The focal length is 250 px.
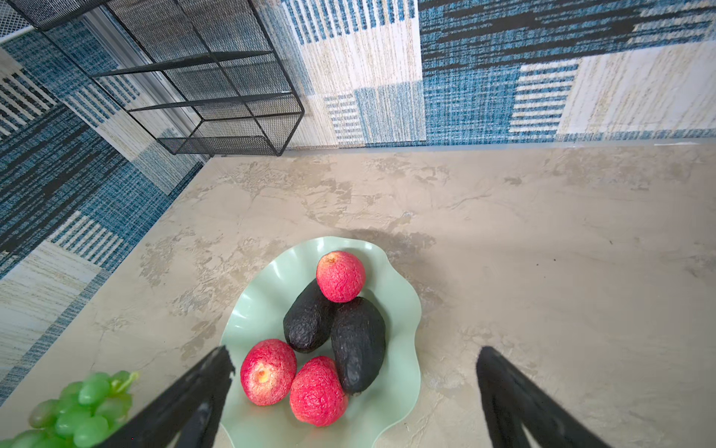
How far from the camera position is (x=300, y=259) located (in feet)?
1.135

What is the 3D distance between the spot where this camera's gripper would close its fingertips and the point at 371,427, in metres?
0.165

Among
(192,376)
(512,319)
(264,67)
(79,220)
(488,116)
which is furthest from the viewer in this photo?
(79,220)

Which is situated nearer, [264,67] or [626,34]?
[626,34]

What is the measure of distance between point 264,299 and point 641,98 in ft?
1.896

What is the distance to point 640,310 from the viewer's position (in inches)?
9.89

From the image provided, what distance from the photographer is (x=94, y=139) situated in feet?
1.790

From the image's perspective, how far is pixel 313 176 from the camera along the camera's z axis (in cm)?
53.2

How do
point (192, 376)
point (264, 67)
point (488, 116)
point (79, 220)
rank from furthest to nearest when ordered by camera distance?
1. point (79, 220)
2. point (264, 67)
3. point (488, 116)
4. point (192, 376)

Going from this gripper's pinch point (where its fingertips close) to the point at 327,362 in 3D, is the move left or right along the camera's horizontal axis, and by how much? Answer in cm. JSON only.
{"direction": "left", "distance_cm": 2.6}

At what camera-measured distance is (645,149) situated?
352 millimetres

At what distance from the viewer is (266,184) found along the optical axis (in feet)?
1.859

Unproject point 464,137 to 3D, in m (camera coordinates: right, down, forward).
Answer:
(0.209, -0.149, 0.479)

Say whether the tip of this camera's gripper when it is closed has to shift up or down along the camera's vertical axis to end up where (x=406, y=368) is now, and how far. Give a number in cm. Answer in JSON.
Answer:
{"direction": "down", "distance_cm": 7.9}

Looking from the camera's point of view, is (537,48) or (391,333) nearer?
(391,333)

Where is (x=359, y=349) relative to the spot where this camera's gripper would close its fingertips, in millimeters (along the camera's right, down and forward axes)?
(6, 72, 163)

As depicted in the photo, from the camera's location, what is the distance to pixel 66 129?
506 mm

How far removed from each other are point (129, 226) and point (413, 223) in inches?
26.86

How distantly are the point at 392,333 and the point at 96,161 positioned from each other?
27.87 inches

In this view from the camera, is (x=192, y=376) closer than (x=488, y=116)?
Yes

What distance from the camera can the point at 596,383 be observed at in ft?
0.753

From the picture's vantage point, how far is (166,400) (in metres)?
0.067

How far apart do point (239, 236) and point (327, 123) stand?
11.45 inches

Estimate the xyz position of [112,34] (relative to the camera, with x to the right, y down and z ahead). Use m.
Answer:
(-0.524, -0.379, 0.546)

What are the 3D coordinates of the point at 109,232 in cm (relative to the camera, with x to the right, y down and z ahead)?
(-56.7, 2.5, 58.3)

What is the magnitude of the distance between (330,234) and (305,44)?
0.321m

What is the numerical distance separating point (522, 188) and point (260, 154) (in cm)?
45.4
